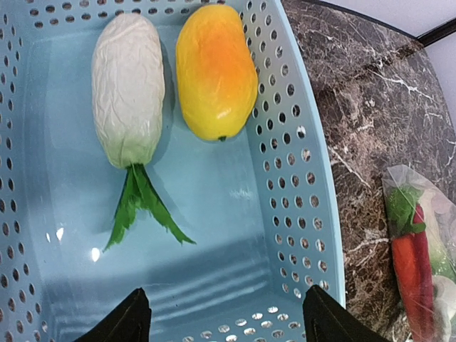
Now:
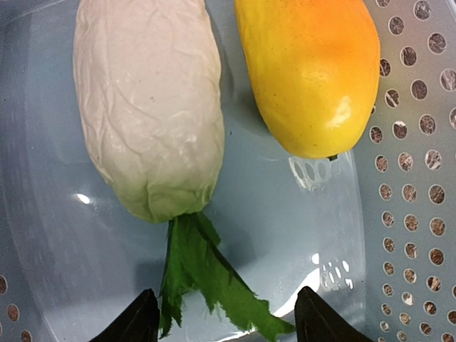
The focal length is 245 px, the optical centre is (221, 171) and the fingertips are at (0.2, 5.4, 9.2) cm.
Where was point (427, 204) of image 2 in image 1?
[290, 177]
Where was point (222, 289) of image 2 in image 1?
[153, 206]
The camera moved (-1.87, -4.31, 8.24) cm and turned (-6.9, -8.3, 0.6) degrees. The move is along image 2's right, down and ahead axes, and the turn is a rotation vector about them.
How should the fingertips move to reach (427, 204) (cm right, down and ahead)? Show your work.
Same point in image 1: (290, 177)
Lens distortion: too large to triangulate
Depth by eye ≈ 8.1 cm
Right of the camera ≈ 9.1 cm
Down from the camera ≈ 1.5 cm
Offset = (right, down, depth) − fingertips = (9.1, 1.5, 8.1) − (0.2, 5.4, 9.2) = (8.9, -3.9, -1.1) cm
Between the fingers? no
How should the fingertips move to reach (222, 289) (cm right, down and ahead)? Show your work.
Same point in image 1: (153, 206)
Lens distortion: too large to triangulate
Depth by eye ≈ 8.6 cm
Right of the camera ≈ 0.0 cm
Down from the camera ≈ 4.5 cm
Offset = (right, down, depth) − fingertips = (0.0, 4.5, 8.6) − (0.2, 5.4, 9.2) = (-0.2, -0.9, -0.6) cm
Between the fingers? maybe
